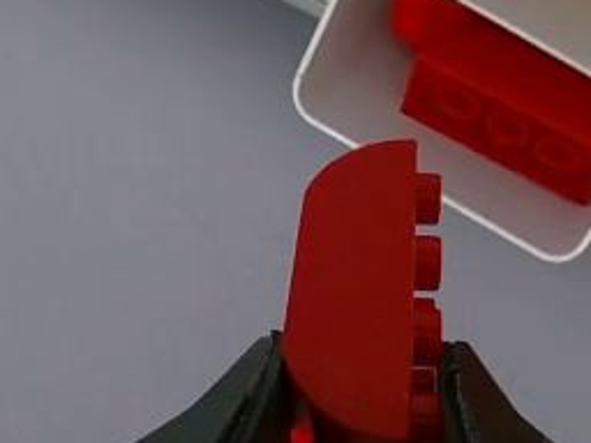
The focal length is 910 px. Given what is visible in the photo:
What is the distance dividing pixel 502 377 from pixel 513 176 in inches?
4.94

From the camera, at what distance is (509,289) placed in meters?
0.389

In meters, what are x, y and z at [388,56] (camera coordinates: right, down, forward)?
(0.030, -0.052, 0.287)

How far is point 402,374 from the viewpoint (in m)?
0.127

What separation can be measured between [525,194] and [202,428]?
7.09 inches

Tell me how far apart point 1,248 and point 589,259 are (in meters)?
0.253

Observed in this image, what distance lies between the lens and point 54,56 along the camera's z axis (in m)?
0.436

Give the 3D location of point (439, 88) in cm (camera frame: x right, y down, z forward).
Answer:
(4.2, -3.8, 25.8)

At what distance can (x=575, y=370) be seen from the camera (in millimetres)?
370

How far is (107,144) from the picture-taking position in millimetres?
409

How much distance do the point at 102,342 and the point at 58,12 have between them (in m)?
0.183

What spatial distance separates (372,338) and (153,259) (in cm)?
25.4

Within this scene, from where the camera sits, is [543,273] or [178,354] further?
[543,273]

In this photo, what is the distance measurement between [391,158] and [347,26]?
0.127 meters

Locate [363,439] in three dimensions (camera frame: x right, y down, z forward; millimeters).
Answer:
(10, 30, 123)

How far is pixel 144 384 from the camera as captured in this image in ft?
1.123

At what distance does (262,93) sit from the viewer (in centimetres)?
43.9

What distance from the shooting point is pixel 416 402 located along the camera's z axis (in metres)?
0.126

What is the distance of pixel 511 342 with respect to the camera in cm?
37.3
